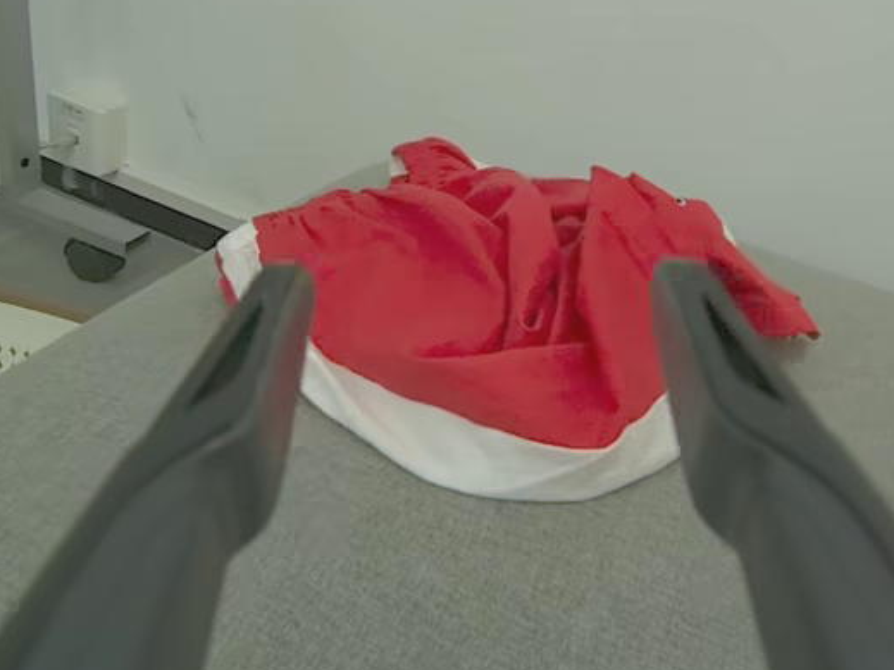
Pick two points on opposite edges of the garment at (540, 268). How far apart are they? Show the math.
Physical size ≈ 14.7 cm
Edges: (353, 430), (643, 180)
Apparent size = √((643 - 353)² + (430 - 180)²) = 383 px
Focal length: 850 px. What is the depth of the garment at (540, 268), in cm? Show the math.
Depth = focal length · physical size / apparent size = 850 · 14.7 / 383 = 32.6 cm
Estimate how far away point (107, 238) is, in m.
0.93
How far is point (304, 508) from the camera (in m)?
0.27
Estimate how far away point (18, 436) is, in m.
0.29
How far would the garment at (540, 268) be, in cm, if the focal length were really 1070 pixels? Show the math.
Depth = focal length · physical size / apparent size = 1070 · 14.7 / 383 = 41.1 cm
